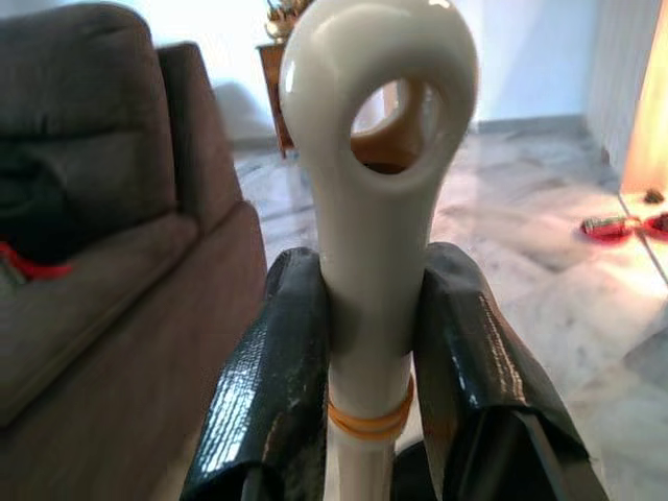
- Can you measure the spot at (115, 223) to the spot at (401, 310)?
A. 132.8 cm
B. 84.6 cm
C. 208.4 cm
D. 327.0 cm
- B
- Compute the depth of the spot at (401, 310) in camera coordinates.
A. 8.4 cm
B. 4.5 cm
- A
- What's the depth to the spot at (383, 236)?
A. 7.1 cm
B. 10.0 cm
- A
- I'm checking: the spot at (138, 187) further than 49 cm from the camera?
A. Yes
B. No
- A
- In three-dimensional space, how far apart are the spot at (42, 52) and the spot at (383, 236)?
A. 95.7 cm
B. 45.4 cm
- A
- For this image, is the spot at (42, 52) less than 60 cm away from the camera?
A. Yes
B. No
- B
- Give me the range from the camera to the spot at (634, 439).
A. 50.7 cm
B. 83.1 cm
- B
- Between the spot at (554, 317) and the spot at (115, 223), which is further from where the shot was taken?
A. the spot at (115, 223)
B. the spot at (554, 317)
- B
